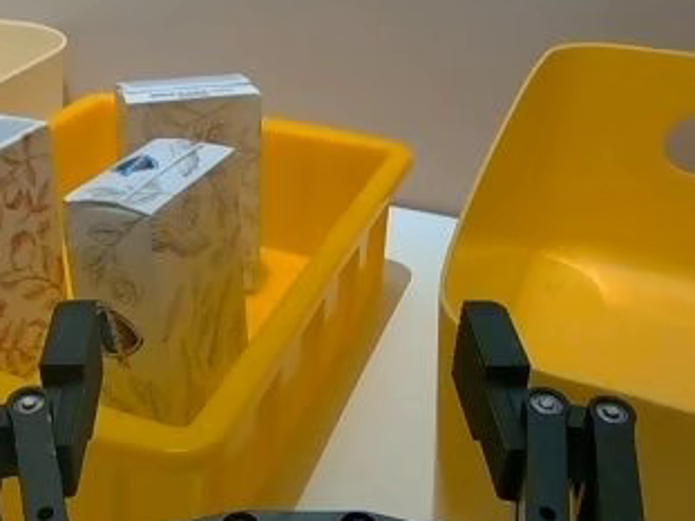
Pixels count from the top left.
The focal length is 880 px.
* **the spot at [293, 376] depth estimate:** 32 centimetres
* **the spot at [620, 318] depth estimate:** 45 centimetres
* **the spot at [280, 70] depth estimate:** 52 centimetres
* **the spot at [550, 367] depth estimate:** 41 centimetres
